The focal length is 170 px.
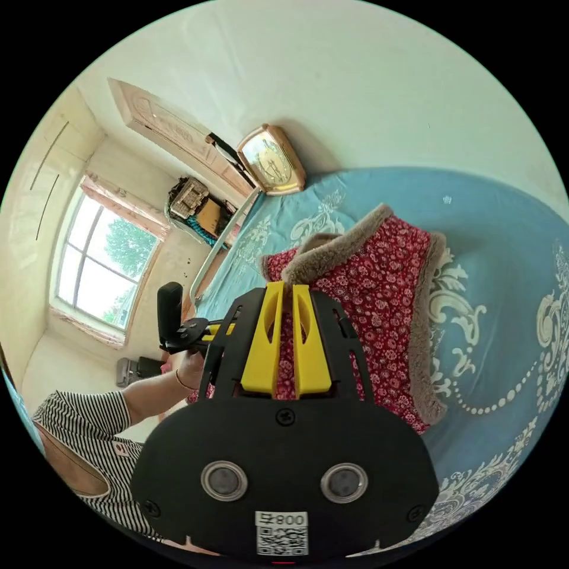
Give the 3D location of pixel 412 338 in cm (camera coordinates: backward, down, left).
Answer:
(-19.7, 7.1, -18.3)

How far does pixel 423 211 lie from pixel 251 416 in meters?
0.44

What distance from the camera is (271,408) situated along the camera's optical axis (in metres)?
0.05

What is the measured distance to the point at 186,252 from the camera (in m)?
2.45

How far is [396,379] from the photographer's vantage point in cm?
18.7

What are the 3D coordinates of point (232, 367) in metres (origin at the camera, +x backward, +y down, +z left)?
(-0.064, 0.033, 0.024)

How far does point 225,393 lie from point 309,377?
0.03 m

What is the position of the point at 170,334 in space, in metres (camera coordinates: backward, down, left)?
(-0.229, 0.073, 0.193)

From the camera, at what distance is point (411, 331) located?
0.20m

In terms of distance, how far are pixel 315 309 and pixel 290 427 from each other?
0.210 ft

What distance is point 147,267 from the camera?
220.9cm

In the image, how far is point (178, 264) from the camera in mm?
2429

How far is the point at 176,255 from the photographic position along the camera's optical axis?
2.36m

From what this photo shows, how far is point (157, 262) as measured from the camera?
2.23m

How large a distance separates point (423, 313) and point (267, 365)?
25.1cm

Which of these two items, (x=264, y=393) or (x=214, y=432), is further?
(x=264, y=393)

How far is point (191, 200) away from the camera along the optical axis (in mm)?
1551

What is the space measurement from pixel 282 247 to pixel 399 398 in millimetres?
519

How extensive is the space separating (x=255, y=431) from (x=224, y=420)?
0.01m
